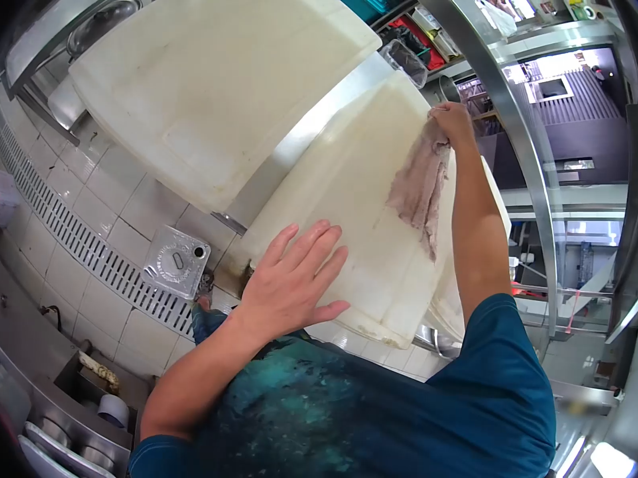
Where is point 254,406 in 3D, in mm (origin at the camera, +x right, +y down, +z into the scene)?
(-75, 188, 223)

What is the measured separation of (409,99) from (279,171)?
0.300 metres

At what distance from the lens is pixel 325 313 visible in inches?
11.79

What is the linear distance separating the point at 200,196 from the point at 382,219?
0.816ft

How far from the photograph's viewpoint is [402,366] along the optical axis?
1.927 meters

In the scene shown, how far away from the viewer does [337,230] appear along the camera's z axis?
0.295m

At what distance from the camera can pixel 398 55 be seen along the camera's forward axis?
1348 millimetres

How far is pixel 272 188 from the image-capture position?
1.609 feet

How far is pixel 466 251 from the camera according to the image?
0.297 m

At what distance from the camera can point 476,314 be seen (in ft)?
0.788

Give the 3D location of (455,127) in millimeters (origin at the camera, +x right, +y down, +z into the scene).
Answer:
(231, -192, 342)

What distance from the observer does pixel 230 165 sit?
0.252 meters

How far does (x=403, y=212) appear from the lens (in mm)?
373

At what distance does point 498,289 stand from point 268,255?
295mm

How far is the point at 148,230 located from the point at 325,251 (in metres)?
1.103

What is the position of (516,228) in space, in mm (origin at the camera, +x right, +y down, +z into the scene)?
(3268, -174, 3116)
